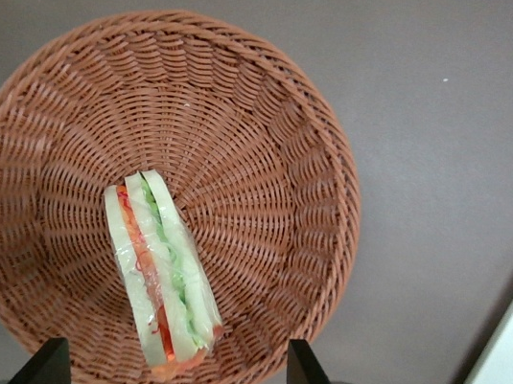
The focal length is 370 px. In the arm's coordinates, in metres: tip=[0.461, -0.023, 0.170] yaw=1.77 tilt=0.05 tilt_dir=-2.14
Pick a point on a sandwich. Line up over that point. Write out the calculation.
Sandwich: at (160, 274)
Going straight down, the gripper lands at: (192, 297)
Offset right in the image ≈ -0.021 m
Offset up in the image ≈ 0.012 m
Image right, in the arm's axes = (cos(yaw), sin(yaw)) = (cos(1.77), sin(1.77)) = (-0.198, 0.980)
Image up, in the arm's axes = (-sin(yaw), cos(yaw)) = (-0.980, -0.198)
Move = offset right × image right + offset up × image up = -0.021 × (-0.198, 0.980) + 0.012 × (-0.980, -0.198) = (-0.008, -0.023) m
Target = tip + move = (0.461, -0.023) + (-0.008, -0.023) = (0.453, -0.046) m
Distance to move = √((-0.008)² + (-0.023)²) = 0.024 m
Lined up before moving (within 0.02 m)? 0.024 ≥ 0.02, so no
